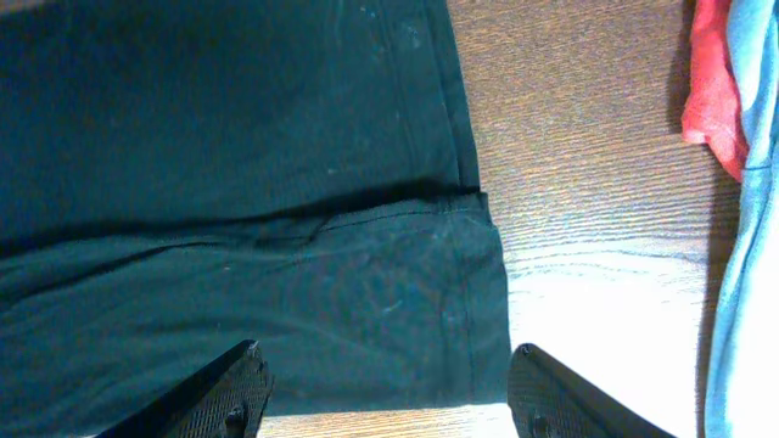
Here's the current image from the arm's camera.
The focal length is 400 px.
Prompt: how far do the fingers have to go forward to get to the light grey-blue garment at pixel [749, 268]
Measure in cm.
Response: About 9.7 centimetres

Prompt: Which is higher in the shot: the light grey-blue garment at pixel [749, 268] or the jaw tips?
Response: The light grey-blue garment at pixel [749, 268]

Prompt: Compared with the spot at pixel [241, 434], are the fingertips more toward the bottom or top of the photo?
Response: Top

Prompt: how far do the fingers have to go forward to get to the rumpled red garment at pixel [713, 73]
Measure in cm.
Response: About 12.5 centimetres

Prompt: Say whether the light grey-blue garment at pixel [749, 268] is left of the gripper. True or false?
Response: False

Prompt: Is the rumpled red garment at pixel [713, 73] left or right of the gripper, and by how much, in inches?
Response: 6.1 inches to the right

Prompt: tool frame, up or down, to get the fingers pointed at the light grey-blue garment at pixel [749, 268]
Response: Down

